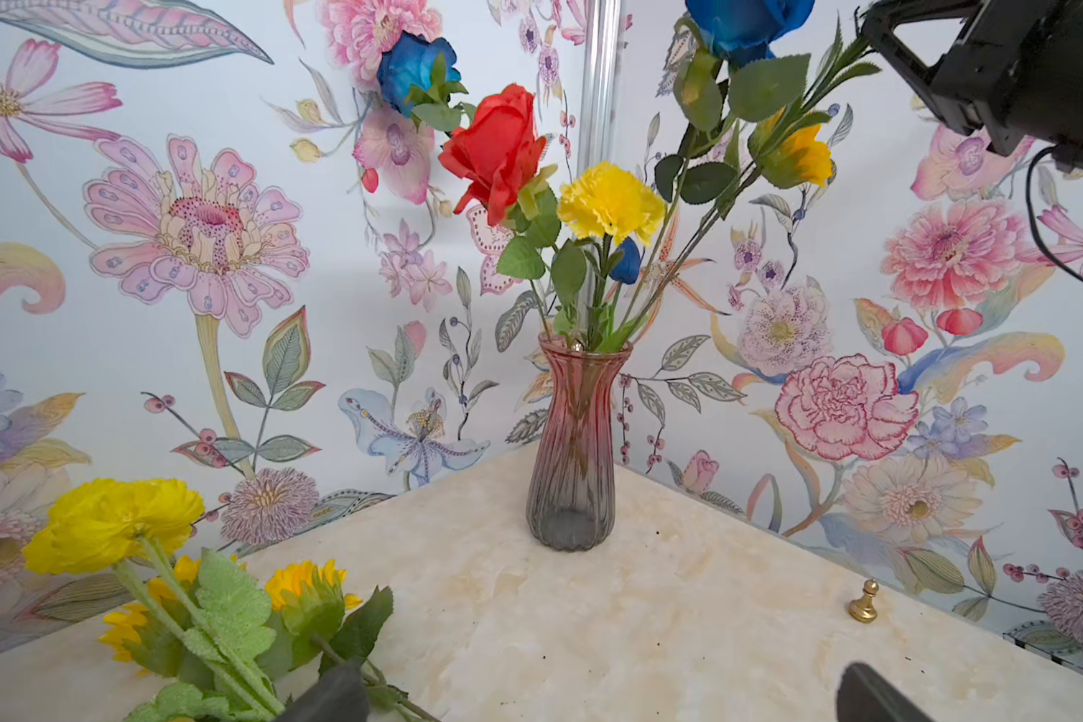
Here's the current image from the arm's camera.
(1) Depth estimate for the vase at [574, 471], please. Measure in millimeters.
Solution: 510
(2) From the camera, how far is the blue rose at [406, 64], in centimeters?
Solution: 44.4
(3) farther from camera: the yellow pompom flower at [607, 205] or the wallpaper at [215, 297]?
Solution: wallpaper
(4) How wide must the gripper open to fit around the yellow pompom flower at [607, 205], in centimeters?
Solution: 6.8
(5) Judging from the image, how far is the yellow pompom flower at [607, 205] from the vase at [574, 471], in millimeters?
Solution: 260
